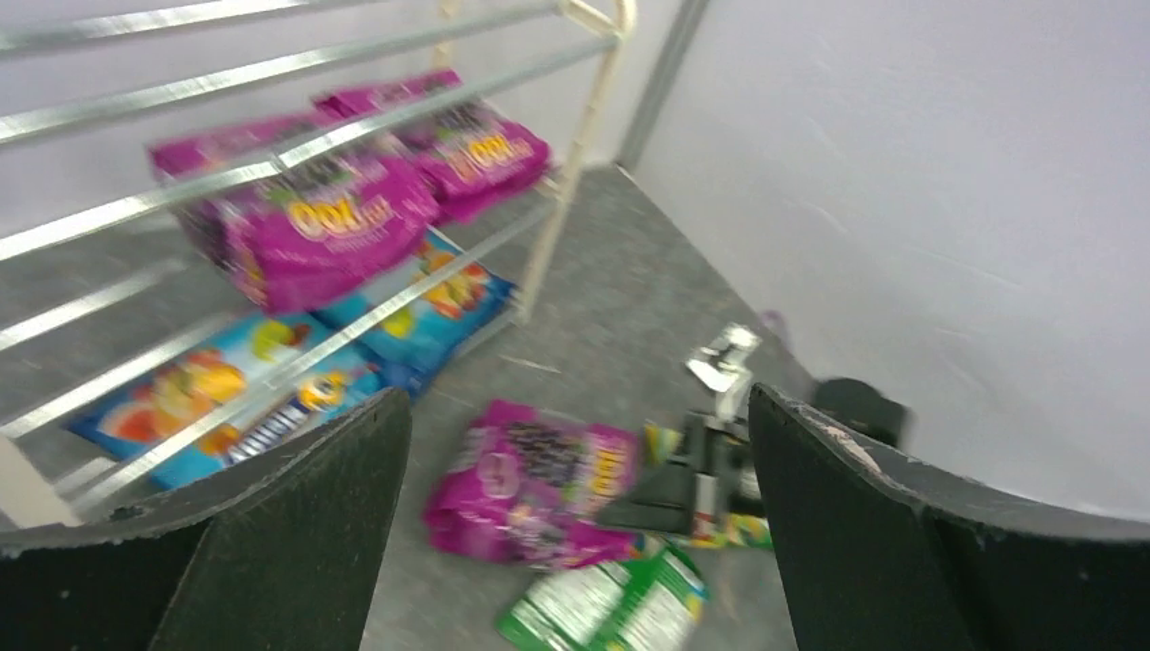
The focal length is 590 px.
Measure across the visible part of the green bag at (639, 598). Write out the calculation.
Physical size ≈ 17.2 cm
Edges: (522, 598), (707, 598)
Size in pixels = 707 - 522 = 185 px
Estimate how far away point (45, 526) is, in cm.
6.8
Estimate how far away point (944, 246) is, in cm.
67.6
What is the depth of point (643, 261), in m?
0.864
